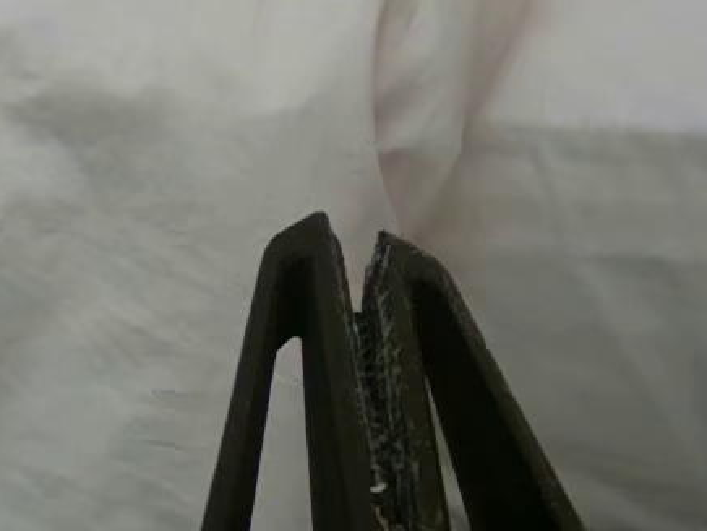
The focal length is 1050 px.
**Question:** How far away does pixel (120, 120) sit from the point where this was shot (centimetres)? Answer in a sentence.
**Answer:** Seen from the camera, pixel (120, 120) lies at a depth of 38.0cm.

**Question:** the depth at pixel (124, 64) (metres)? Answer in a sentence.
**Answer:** The distance from the camera to pixel (124, 64) is 0.384m.

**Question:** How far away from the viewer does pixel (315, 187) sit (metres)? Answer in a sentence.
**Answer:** Pixel (315, 187) has a depth from the camera of 0.374m.

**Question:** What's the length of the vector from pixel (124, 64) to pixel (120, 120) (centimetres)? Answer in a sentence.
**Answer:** The actual distance between pixel (124, 64) and pixel (120, 120) is close to 2.2cm.

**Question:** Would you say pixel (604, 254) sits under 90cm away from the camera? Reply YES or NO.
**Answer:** YES.

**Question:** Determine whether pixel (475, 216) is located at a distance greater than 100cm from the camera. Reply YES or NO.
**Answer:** NO.

